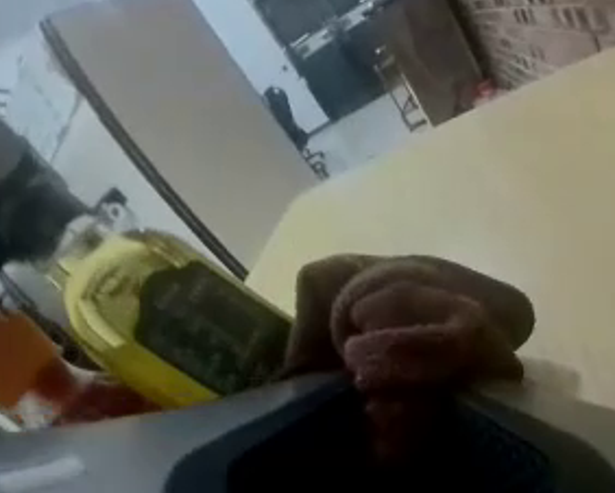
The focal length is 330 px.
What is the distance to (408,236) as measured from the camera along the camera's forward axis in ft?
0.873

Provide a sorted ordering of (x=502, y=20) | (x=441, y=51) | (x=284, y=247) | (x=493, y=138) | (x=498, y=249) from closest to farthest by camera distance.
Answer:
(x=498, y=249)
(x=493, y=138)
(x=284, y=247)
(x=502, y=20)
(x=441, y=51)

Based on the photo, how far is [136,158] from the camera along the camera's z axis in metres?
1.380

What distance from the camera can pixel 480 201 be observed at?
23.5 centimetres

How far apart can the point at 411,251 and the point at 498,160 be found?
0.126 meters

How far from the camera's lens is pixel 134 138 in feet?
4.474

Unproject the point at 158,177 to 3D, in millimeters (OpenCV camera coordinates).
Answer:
(-655, -281, 1426)

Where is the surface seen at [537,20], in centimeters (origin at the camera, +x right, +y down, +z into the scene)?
(54.9, -57.6, 57.5)

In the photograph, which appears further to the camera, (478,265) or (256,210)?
(256,210)

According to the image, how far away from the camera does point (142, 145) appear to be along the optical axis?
4.551 feet

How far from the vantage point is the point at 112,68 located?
1.315 meters

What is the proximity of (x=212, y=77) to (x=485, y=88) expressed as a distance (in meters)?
1.423

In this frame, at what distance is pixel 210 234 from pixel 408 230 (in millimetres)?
1405

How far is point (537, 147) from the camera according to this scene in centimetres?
23.4

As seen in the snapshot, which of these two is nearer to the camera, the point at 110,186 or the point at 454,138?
the point at 454,138

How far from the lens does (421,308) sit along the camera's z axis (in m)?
0.097

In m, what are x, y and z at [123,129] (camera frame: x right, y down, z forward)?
(-0.798, -0.463, 1.333)

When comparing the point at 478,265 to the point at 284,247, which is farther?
the point at 284,247

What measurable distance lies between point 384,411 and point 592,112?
12.43 inches

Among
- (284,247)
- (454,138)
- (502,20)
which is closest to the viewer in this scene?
(454,138)

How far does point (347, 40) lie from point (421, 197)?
202.38 inches

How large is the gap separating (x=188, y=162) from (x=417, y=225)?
57.86 inches

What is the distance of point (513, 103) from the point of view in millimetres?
325
